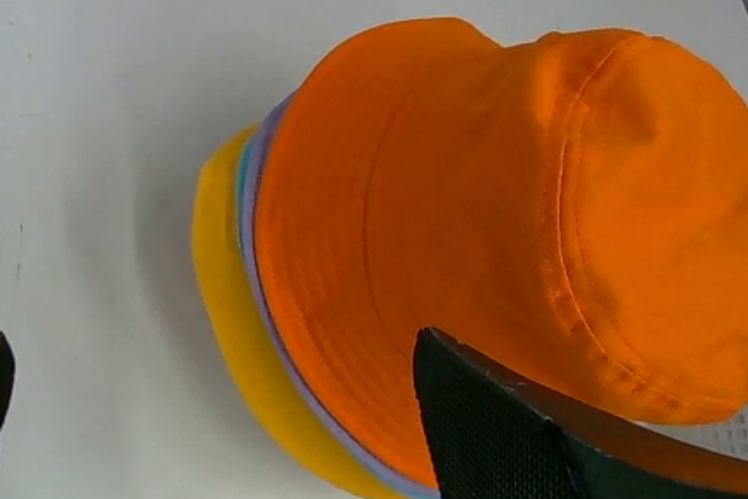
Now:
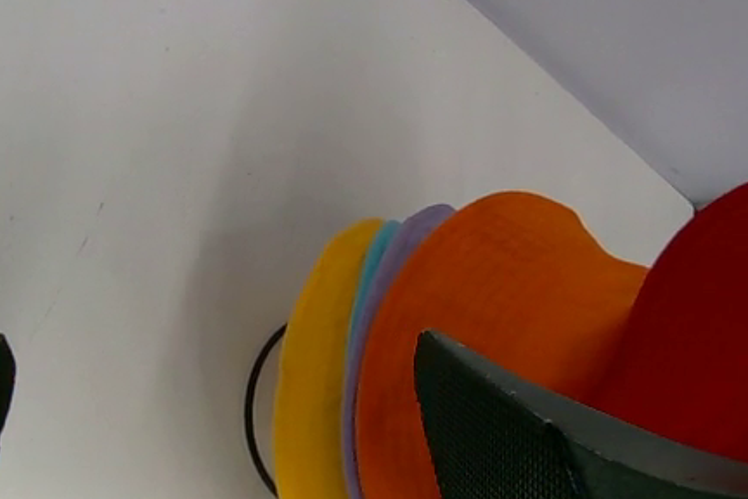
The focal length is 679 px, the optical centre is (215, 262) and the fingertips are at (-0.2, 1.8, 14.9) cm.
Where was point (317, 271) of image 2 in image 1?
[201, 199]
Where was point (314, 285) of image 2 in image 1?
[202, 214]
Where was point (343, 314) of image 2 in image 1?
[233, 234]
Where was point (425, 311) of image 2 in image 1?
[318, 200]
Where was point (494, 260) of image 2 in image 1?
[370, 115]
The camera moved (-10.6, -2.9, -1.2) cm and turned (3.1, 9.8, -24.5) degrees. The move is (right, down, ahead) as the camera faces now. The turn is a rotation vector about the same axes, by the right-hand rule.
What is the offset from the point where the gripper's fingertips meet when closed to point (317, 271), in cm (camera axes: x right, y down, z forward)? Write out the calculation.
Same point in image 1: (201, 199)
Lens distortion: small
Corrected for the turn = (201, 199) rotated by (-3.1, -9.8, 24.5) degrees = (107, 209)
Shift in x = 107 - 317 = -210 px
Pixels from centre = 107 - 215 = -108 px
Depth = (focal length * move right - pixels from centre * move ahead) / shift = (679 * (-10.6) - (-108) * (-1.2)) / (-210) = (-7197.4 - 129.6) / (-210) = -7327 / (-210) = 34.9 cm
Right of the camera = (x - centre x) * depth / focal length = (317 - 215) * 34.9 / 679 = 5.2 cm
Down from the camera = (y - centre y) * depth / focal length = (271 - 262) * 34.9 / 679 = 0.5 cm
From the fingertips = (right, down, depth) - fingertips = (5.2, 0.5, 34.9) - (-0.2, 1.8, 14.9) = (5.4, -1.3, 20.0) cm
Between the fingers? no
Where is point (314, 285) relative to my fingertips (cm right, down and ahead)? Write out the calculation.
Same point in image 1: (202, 214)
Lens distortion: small
Corrected for the turn = (202, 214) rotated by (-3.1, -9.8, 24.5) degrees = (102, 224)
Shift in x = 102 - 314 = -212 px
Pixels from centre = 102 - 215 = -113 px
Depth = (focal length * move right - pixels from centre * move ahead) / shift = (679 * (-10.6) - (-113) * (-1.2)) / (-212) = (-7197.4 - 135.6) / (-212) = -7333 / (-212) = 34.6 cm
Right of the camera = (x - centre x) * depth / focal length = (314 - 215) * 34.6 / 679 = 5.0 cm
Down from the camera = (y - centre y) * depth / focal length = (285 - 262) * 34.6 / 679 = 1.2 cm
From the fingertips = (right, down, depth) - fingertips = (5.0, 1.2, 34.6) - (-0.2, 1.8, 14.9) = (5.2, -0.6, 19.7) cm
Between the fingers? no
